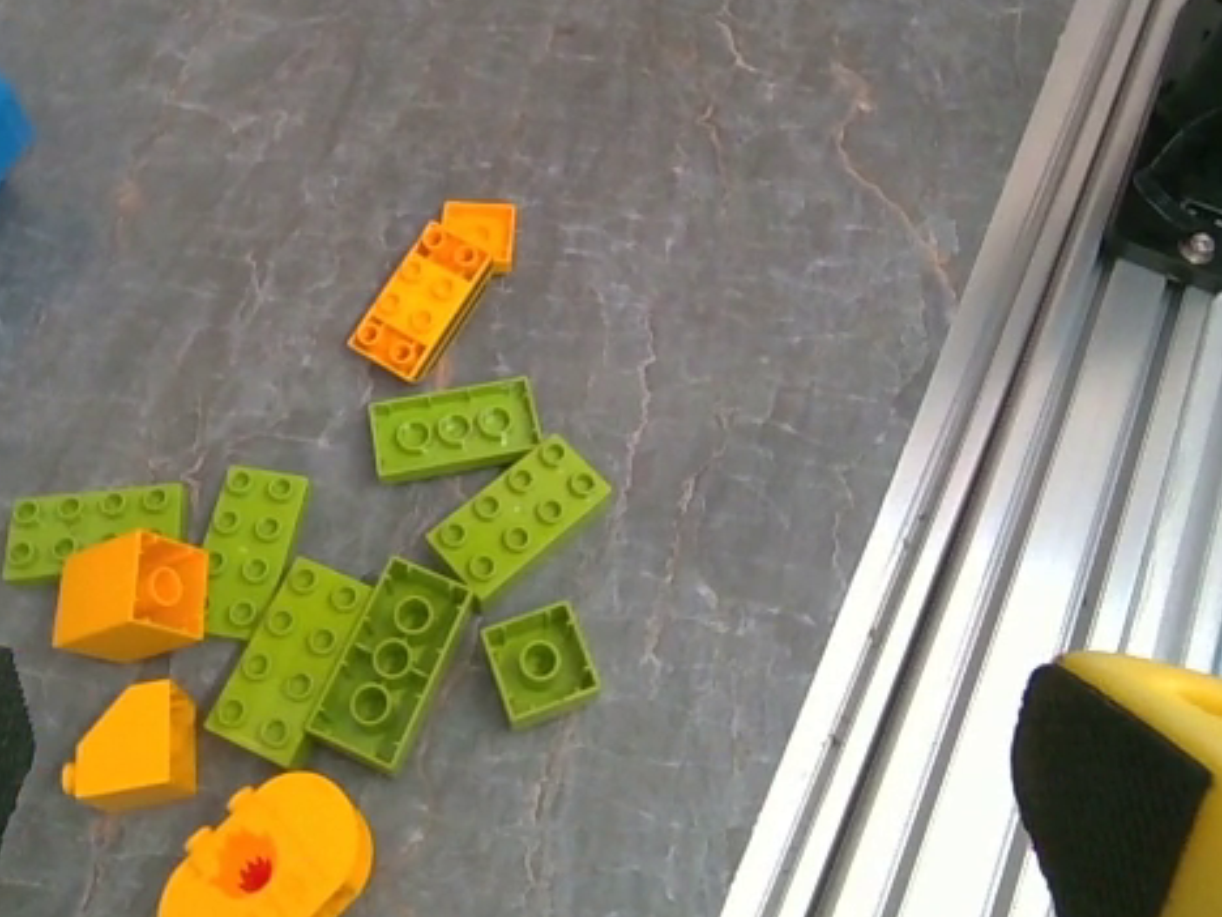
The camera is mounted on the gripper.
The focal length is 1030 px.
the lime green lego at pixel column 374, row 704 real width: 0.033 metres.
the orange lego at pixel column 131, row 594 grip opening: 0.048 metres.
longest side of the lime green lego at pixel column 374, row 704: 0.064 metres.
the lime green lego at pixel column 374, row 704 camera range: 0.343 metres.
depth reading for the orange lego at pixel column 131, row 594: 0.330 metres.
